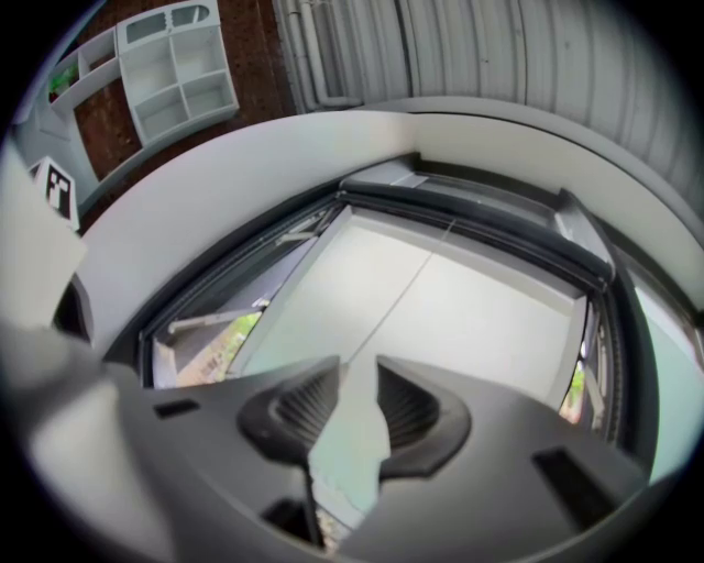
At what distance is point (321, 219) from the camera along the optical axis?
55.1 centimetres

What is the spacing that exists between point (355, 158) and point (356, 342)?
2.366 ft

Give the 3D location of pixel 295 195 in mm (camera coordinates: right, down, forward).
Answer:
(-205, -278, 516)

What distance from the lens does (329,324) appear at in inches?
18.12

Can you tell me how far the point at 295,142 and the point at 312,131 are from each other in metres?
0.080

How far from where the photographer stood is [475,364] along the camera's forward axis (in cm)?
29.0

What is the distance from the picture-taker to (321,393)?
0.272ft

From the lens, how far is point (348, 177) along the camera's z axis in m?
0.592

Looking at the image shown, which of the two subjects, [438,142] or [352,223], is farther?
[438,142]

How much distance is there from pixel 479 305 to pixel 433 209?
0.868 feet

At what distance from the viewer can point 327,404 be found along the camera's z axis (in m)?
0.088

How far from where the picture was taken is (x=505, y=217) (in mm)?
287

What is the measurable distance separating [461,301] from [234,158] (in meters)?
0.687

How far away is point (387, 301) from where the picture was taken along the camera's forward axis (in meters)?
0.431

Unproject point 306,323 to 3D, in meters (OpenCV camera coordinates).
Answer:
(-0.151, 0.148, 0.489)

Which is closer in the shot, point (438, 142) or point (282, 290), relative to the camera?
point (282, 290)

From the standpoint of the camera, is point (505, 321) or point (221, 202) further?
point (221, 202)

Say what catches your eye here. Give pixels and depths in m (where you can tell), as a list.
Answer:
- blind (473, 319): 0.333 m
- cord (391, 309)
